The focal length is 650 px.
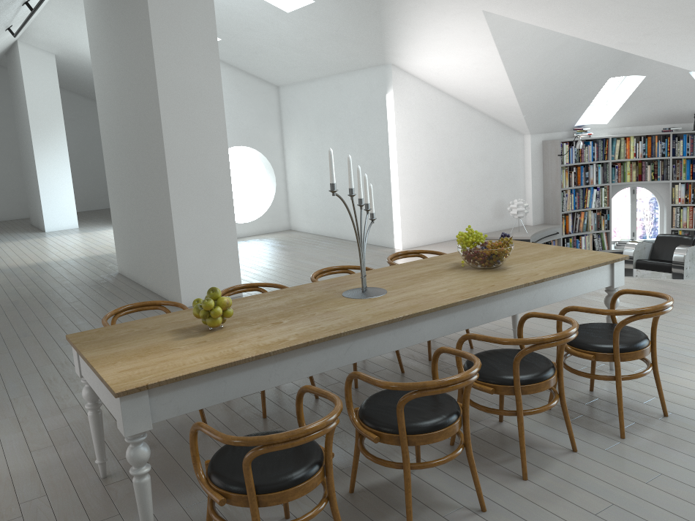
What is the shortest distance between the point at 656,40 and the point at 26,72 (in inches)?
492

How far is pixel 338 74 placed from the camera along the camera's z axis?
9.95 metres

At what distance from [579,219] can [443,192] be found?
103 inches

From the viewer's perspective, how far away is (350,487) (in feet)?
10.5

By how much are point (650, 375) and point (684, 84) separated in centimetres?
684

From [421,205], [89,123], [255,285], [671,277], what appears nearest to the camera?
[255,285]

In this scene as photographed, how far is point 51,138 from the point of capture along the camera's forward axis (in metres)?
14.1

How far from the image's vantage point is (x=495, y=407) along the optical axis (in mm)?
4043

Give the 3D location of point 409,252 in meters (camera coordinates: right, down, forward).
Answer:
(0.51, -0.07, 5.39)

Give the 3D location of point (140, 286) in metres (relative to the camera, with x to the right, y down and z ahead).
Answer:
(-2.60, 0.33, 8.12)

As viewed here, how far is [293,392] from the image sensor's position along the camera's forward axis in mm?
4476

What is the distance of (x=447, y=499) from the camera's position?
3.10 meters

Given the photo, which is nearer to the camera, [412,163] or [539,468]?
[539,468]

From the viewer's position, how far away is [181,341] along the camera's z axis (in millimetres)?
3135

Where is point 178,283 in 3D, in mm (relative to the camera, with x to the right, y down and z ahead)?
(-1814, 242, 6931)

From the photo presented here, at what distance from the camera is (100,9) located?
7.78 meters

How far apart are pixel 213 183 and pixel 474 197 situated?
4.58 meters

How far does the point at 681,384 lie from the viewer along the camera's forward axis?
13.7 feet

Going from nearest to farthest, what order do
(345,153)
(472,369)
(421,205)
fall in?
(472,369) < (421,205) < (345,153)

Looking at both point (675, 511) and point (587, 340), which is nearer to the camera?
point (675, 511)

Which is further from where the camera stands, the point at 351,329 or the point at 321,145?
the point at 321,145

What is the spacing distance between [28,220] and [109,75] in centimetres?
1083

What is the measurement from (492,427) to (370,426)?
1.19 m
